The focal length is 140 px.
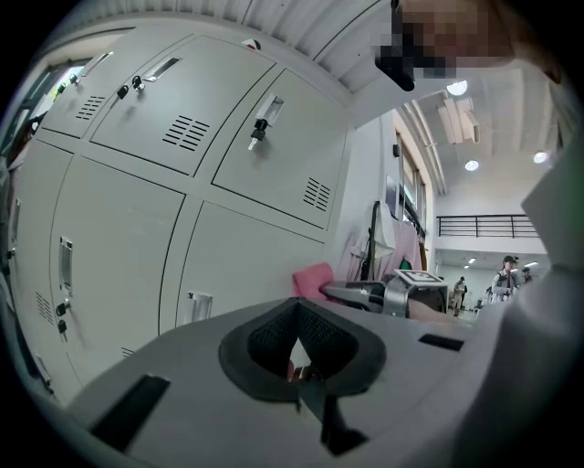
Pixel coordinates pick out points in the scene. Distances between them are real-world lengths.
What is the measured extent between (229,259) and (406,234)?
101.4 centimetres

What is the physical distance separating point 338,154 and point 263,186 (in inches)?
9.76

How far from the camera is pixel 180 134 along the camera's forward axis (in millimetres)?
168

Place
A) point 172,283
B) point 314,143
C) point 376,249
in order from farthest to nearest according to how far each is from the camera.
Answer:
point 376,249
point 314,143
point 172,283

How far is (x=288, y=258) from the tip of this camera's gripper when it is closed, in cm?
16.6

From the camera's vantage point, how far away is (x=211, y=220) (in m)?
0.204

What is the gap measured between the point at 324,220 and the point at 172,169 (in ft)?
1.045

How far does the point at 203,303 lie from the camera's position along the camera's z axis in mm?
194

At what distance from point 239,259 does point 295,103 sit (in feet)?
1.284

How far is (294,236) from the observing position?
281mm

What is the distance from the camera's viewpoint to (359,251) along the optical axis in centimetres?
88.5

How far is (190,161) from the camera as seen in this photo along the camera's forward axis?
18.2 cm

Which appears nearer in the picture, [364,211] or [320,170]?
[320,170]

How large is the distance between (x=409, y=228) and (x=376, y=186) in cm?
71.1

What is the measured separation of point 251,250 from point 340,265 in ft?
2.872

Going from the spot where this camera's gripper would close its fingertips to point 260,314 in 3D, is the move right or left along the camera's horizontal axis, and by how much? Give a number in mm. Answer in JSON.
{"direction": "left", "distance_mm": 30}

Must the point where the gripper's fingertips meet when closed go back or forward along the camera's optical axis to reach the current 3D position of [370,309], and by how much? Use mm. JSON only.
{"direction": "forward", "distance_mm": 56}

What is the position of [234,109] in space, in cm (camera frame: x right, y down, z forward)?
(-11.9, -24.6, 21.1)

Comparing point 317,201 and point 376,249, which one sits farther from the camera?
point 376,249

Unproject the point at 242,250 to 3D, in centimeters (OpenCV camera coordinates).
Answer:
(-9.0, 3.4, 23.0)

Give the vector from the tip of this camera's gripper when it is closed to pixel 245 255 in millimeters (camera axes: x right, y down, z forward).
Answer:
(-94, -11, 122)

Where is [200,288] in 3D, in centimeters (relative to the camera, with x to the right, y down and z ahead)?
(-15.6, 9.5, 19.3)

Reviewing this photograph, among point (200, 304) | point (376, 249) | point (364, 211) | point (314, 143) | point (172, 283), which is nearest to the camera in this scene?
point (172, 283)

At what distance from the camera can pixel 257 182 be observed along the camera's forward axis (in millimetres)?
242

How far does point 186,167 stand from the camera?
18.0 centimetres

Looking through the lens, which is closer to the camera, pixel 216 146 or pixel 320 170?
pixel 216 146

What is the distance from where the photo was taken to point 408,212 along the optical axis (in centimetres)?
275.0
